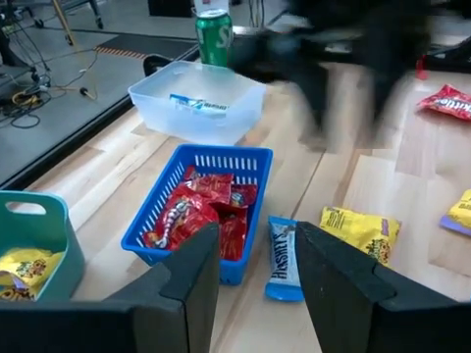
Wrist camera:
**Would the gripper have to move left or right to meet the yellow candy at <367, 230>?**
Right, as far as I can tell.

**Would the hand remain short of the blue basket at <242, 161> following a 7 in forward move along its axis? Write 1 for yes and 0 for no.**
1

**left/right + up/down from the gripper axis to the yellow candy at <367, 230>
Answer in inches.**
Shift 4.7 in right and 3.7 in down.

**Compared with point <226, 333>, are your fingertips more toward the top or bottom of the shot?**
The fingertips are closer to the top edge than point <226, 333>.

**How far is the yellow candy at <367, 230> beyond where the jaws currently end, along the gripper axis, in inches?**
Something like 6.7 in.

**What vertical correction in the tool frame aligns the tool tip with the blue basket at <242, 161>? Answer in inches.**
You'd move 1.9 in down.

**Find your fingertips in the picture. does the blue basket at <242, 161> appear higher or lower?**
The blue basket at <242, 161> is higher in the picture.

